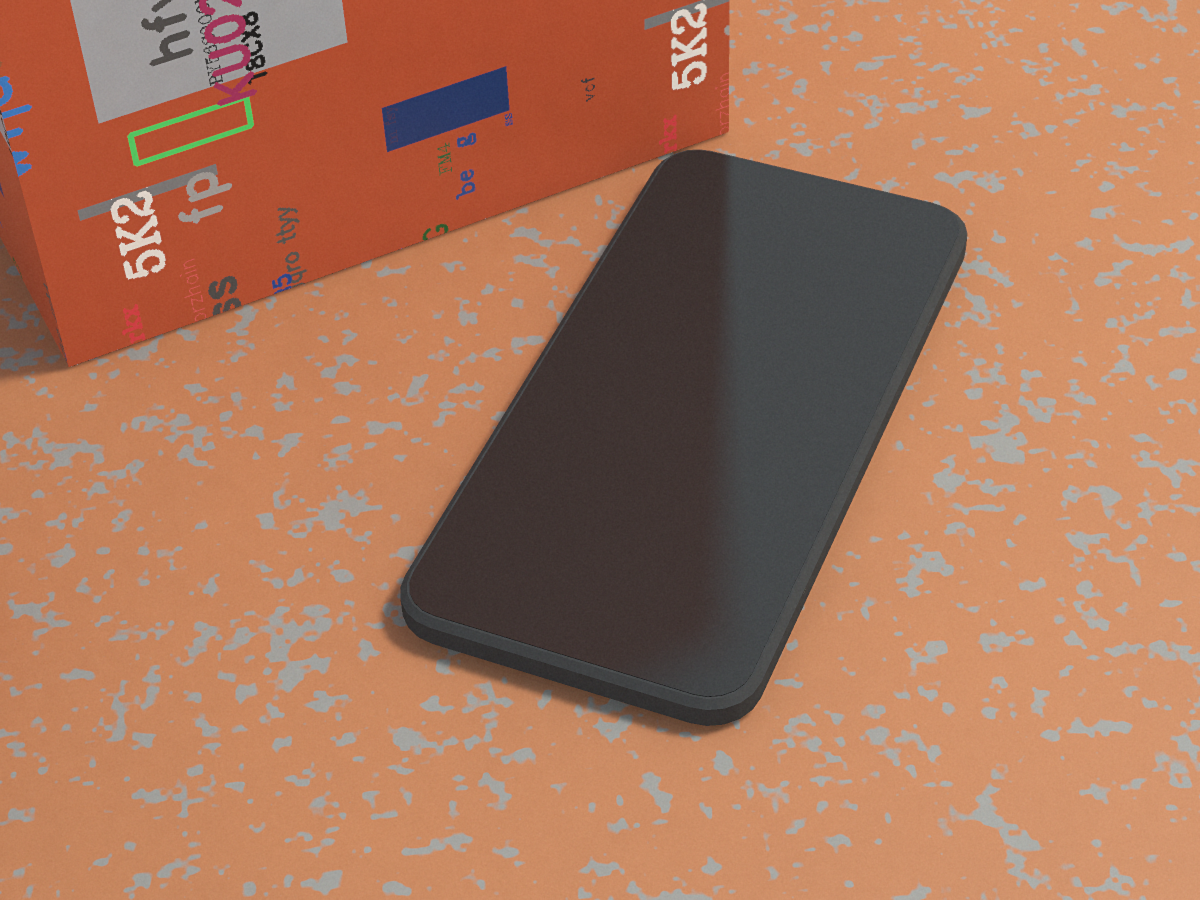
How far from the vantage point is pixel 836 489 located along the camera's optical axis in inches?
19.87

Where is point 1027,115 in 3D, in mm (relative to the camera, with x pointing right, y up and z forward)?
(106, 83, 602)

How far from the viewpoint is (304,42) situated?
521 mm

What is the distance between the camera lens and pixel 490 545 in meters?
0.497

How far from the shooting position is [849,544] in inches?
19.89

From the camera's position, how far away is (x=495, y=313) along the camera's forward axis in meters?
0.558

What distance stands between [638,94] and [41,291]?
147 millimetres

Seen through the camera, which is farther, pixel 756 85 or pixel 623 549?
pixel 756 85

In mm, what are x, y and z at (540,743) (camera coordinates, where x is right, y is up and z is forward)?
(-12, -57, 472)

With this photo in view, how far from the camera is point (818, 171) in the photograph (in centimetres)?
58.9

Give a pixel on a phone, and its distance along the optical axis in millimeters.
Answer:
(690,438), 516 millimeters

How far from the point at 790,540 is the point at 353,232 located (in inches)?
5.35

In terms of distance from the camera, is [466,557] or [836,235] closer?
[466,557]

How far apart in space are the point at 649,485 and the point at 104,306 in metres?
0.132

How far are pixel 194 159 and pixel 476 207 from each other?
0.251 ft

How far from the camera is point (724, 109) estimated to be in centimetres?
59.4

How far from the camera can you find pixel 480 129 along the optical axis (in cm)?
56.1

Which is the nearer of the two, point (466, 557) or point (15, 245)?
point (466, 557)
